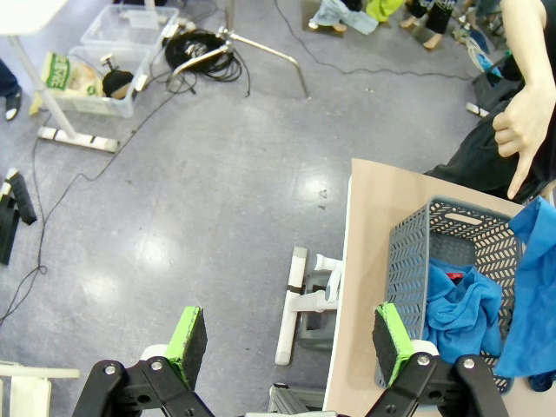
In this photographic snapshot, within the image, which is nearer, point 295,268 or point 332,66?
point 295,268

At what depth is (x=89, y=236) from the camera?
4.053 ft

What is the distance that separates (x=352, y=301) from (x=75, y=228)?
4.243 feet

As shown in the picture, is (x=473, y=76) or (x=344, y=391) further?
(x=473, y=76)

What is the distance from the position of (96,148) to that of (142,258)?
59.0 centimetres

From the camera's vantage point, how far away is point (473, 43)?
7.182ft

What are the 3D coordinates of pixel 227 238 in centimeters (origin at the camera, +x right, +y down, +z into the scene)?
(-22.2, 13.0, 133.8)

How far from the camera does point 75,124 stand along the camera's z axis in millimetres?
1382

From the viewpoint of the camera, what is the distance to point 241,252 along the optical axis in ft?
4.361

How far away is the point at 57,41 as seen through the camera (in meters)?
1.593

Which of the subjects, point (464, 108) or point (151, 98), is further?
point (464, 108)

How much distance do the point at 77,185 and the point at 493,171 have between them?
166.5 centimetres

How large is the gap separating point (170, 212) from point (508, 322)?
1.276 m

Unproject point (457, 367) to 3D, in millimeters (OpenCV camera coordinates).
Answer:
(61, 54, 86)

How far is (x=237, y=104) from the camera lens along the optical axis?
1554 millimetres

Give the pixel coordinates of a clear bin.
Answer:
(103, 70)

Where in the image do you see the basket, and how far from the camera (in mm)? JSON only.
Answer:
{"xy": [417, 252], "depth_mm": 408}

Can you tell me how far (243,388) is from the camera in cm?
115.3

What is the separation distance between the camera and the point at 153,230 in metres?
1.295
